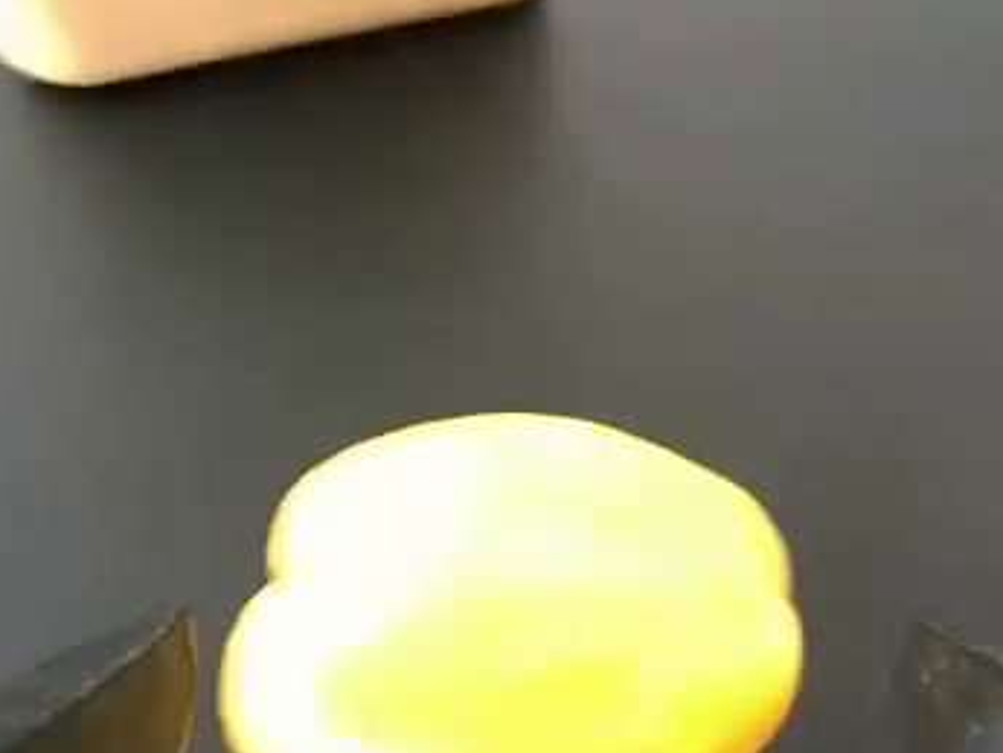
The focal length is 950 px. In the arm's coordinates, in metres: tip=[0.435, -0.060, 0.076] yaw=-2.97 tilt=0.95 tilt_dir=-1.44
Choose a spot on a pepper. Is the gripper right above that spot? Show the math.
Pepper: pixel (513, 661)
Going straight down, the gripper lands at: (547, 649)
Gap right in the picture: about -0.003 m
Gap up in the picture: about -0.001 m
Picture right, in the arm's axes = (cos(yaw), sin(yaw)) = (cos(-2.97), sin(-2.97)) = (-0.985, -0.171)
Picture up, in the arm's axes = (-sin(yaw), cos(yaw)) = (0.171, -0.985)
Move = gap right * picture right + gap up * picture up = -0.003 * (-0.985, -0.171) + (-0.001) * (0.171, -0.985) = (0.003, 0.001) m
Target = tip + move = (0.435, -0.060) + (0.003, 0.001) = (0.438, -0.059) m
Distance to move = sqrt(0.003^2 + 0.001^2) = 0.003 m
Lined up (within 0.02 m)? 0.003 < 0.02, so yes
